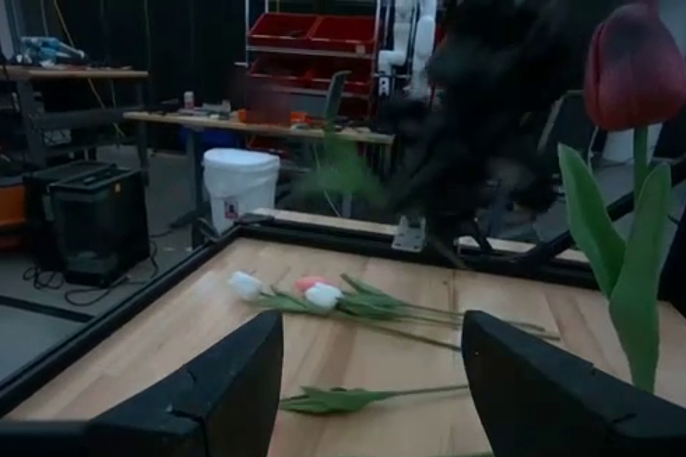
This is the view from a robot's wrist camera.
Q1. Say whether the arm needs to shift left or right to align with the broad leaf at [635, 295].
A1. Right.

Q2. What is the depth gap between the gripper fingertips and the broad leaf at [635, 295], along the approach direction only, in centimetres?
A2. ~7 centimetres.

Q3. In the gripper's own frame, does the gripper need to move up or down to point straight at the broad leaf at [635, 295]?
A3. Down.

